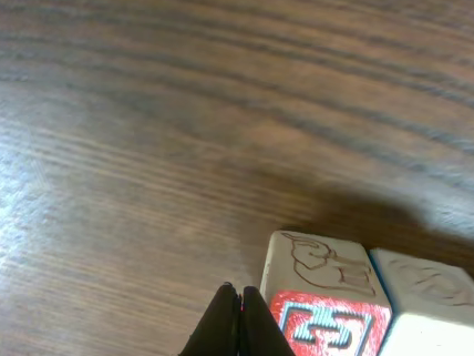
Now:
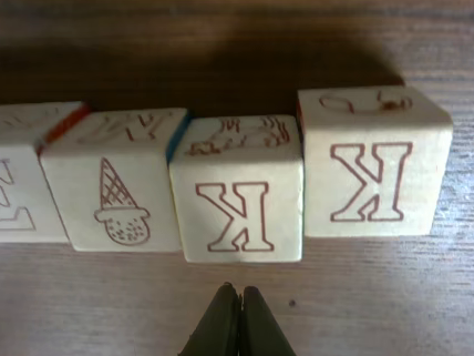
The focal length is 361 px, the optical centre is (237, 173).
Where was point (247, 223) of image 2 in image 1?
out of view
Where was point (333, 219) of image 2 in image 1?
out of view
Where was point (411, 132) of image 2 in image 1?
out of view
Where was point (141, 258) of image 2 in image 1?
out of view
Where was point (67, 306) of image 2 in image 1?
out of view
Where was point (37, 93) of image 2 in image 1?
[415, 248]
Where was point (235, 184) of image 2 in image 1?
out of view
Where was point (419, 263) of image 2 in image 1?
out of view
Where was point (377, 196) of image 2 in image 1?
out of view
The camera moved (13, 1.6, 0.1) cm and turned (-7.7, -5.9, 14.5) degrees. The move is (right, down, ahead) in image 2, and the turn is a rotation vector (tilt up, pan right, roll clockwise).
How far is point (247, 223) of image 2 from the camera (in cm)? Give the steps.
Same point in image 1: out of view, so can't triangulate
Estimated depth ≈ 8.6 cm
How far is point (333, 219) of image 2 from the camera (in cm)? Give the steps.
Same point in image 1: out of view, so can't triangulate
Estimated depth ≈ 8.4 cm
